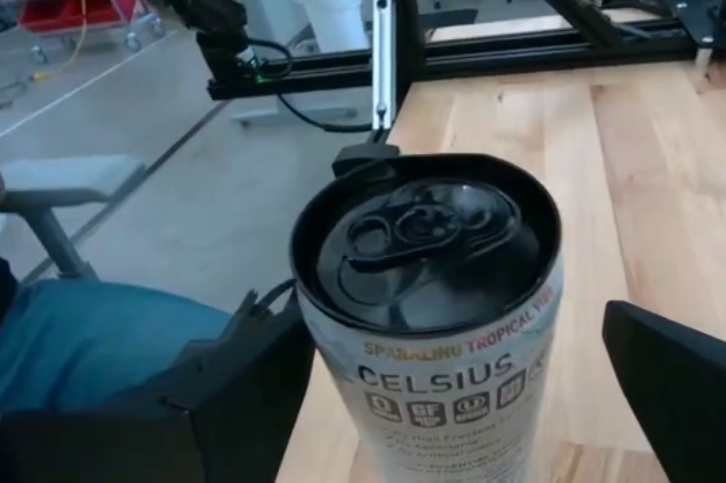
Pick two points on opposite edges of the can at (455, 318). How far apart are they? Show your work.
Actual span ≈ 5.0 cm
Edge pixels: (305, 318), (554, 318)
Span in pixels = 554 − 305 = 249 px
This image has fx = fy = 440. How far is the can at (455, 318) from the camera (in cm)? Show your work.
Depth = focal length × actual span / span in pixels = 440 × 5.0 / 249 = 8.8 cm
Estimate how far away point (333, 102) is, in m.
2.438
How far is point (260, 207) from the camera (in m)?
1.808
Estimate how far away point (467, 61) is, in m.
0.504
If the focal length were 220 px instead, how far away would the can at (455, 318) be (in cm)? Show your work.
Depth = focal length × actual span / span in pixels = 220 × 5.0 / 249 = 4.4 cm
